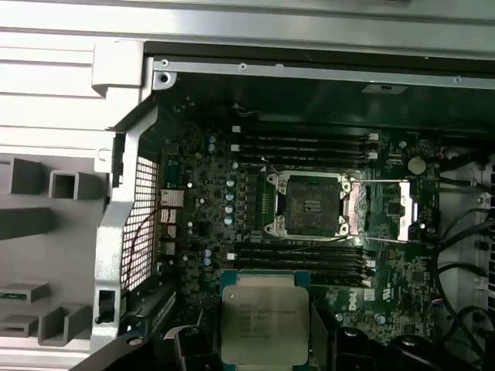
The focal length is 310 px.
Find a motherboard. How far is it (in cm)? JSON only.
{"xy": [323, 201], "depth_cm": 33.7}
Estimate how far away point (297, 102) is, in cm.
27.1
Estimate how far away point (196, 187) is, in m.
0.339
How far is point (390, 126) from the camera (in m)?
0.340
